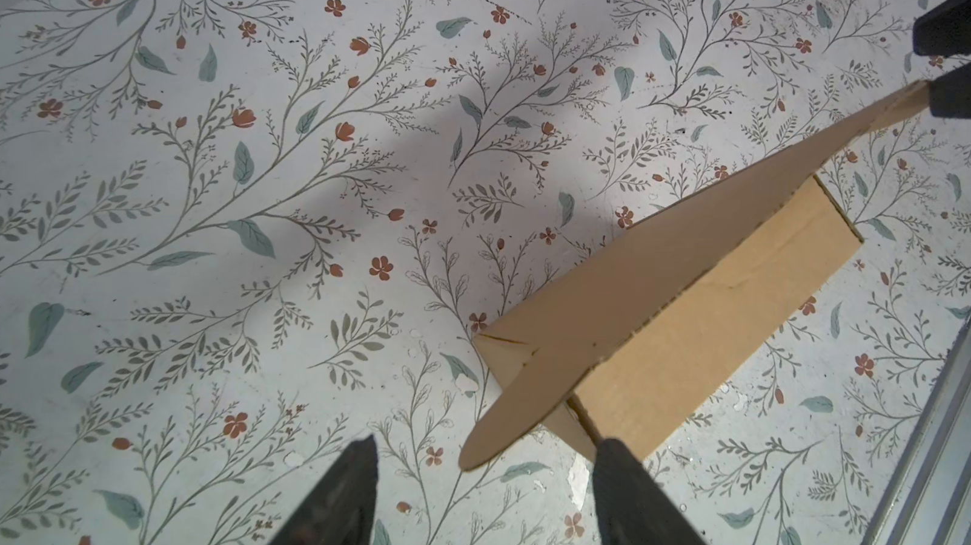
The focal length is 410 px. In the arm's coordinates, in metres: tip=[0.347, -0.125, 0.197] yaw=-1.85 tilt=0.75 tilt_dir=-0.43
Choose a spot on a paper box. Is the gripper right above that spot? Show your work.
Paper box: at (724, 305)
Spot straight below the gripper: (453, 387)
Error right in the image ≈ 0.100 m
Error up in the image ≈ 0.038 m
Image right, in the arm's axes = (cos(yaw), sin(yaw)) = (cos(-1.85), sin(-1.85)) = (-0.276, -0.961)
Image up, in the arm's axes = (-sin(yaw), cos(yaw)) = (0.961, -0.276)
Move = error right * image right + error up * image up = 0.100 * (-0.276, -0.961) + 0.038 * (0.961, -0.276) = (0.009, -0.107) m
Target = tip + move = (0.347, -0.125) + (0.009, -0.107) = (0.356, -0.232) m
Length of the move = sqrt(0.009^2 + (-0.107)^2) = 0.107 m
Lined up (within 0.02 m)? 0.107 >= 0.02, so no
